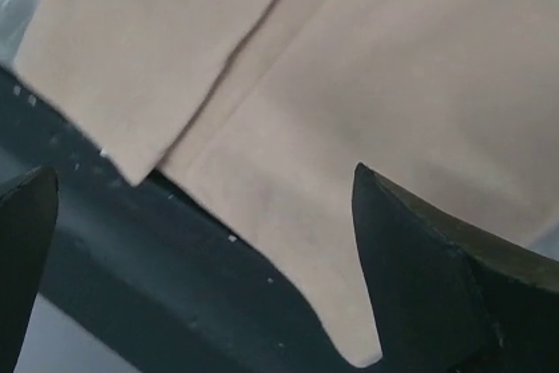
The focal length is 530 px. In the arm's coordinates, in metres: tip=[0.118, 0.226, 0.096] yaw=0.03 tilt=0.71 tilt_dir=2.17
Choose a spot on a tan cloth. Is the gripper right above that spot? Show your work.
Tan cloth: pixel (445, 39)
Spot straight below the gripper: (297, 103)
Offset right in the picture ≈ 0.056 m
Offset up in the picture ≈ 0.031 m
Picture right, in the arm's axes = (cos(yaw), sin(yaw)) = (cos(0.03), sin(0.03)) = (1.000, 0.030)
Picture up, in the arm's axes = (-sin(yaw), cos(yaw)) = (-0.030, 1.000)
Move = offset right · picture right + offset up · picture up = 0.056 · (1.000, 0.030) + 0.031 · (-0.030, 1.000) = (0.055, 0.033) m
Target = tip + move = (0.118, 0.226) + (0.055, 0.033) = (0.173, 0.259) m
Length of the move = √(0.055² + 0.033²) = 0.064 m
Lined up (within 0.02 m)? 0.064 ≥ 0.02, so no
